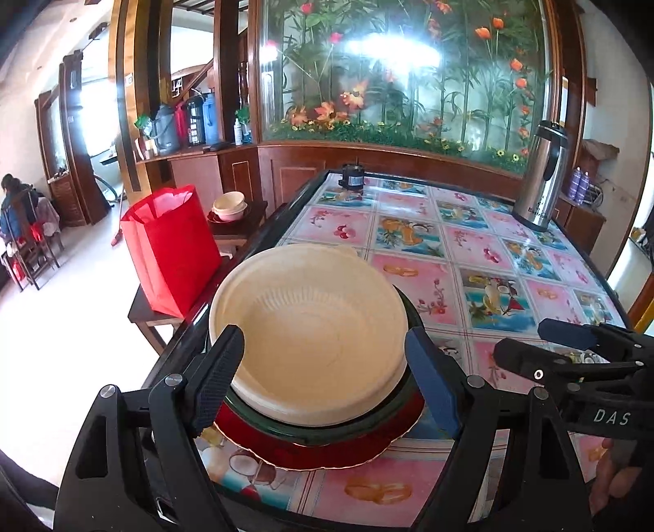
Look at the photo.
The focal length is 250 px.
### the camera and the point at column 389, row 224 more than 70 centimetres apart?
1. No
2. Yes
1.

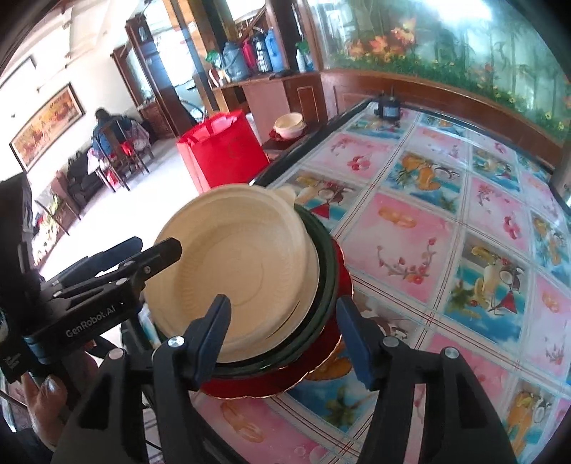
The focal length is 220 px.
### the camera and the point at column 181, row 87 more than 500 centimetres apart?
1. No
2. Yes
1.

